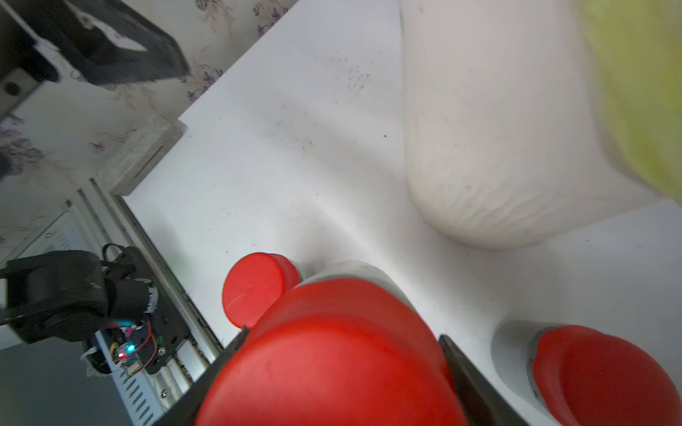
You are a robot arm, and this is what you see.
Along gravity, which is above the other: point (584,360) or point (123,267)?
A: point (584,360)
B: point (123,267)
A: point (584,360)
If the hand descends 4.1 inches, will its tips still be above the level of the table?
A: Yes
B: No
A: Yes
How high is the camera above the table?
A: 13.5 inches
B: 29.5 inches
A: 13.5 inches
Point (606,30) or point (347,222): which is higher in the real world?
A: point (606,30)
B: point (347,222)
A: point (606,30)
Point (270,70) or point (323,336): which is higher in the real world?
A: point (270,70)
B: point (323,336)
B: point (323,336)
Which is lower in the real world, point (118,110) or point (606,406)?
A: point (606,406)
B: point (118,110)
B: point (118,110)
